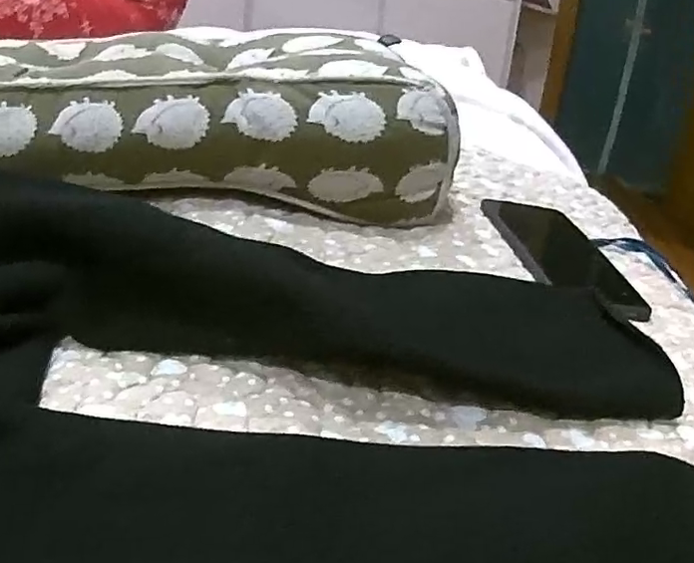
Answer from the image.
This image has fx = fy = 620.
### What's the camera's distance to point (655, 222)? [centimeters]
Somewhere near 266.6 centimeters.

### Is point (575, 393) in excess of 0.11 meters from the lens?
yes

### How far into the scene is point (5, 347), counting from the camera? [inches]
The depth is 8.9 inches.

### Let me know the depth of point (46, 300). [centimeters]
Depth: 24.3 centimeters.

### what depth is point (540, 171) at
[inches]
It's 24.2 inches away.

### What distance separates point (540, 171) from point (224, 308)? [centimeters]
That's roughly 46.3 centimeters.

